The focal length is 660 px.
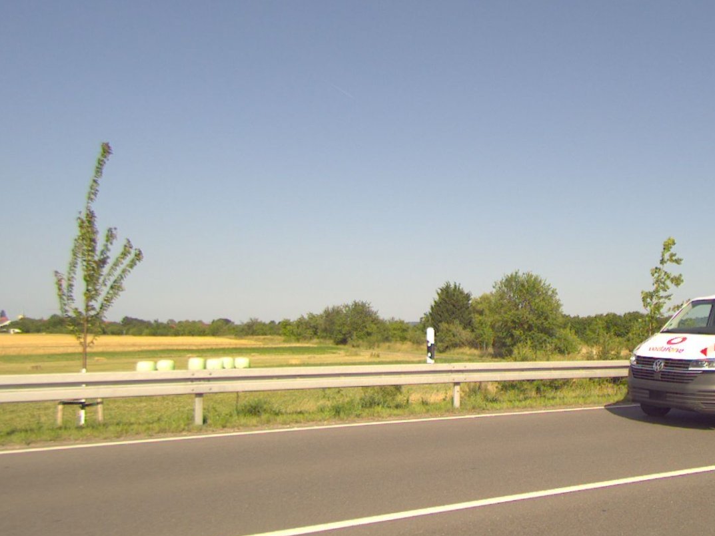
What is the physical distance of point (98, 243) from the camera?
1280 centimetres

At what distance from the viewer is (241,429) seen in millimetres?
8333

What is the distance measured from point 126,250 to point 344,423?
6.59 meters

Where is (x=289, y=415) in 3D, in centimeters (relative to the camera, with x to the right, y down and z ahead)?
(-92, 198, 929)

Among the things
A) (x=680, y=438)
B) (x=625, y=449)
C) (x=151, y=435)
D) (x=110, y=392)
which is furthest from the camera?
(x=110, y=392)

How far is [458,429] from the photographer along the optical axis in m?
8.29

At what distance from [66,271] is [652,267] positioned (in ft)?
51.8

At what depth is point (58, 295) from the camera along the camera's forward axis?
12637 mm

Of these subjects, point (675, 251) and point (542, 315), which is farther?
point (542, 315)

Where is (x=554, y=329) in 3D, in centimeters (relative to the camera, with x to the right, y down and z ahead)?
(2291, 677, 7383)

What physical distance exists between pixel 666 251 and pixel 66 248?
51.7 ft

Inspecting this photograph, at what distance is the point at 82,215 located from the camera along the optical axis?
42.0ft

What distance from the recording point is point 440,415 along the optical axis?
9.29m

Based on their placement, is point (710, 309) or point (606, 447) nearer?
point (606, 447)

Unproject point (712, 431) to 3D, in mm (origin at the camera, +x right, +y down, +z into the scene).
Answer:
(4691, 2064, 7968)

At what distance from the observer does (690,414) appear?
30.7 feet

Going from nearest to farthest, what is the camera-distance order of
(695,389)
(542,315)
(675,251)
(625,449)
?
(625,449)
(695,389)
(675,251)
(542,315)

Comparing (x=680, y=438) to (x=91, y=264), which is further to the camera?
(x=91, y=264)

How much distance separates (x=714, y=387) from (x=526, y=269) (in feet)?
222

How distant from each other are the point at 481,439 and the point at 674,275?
13.6 meters

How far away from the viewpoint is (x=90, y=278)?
1231cm

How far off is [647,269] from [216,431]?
14875 mm

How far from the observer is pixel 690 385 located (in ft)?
30.0
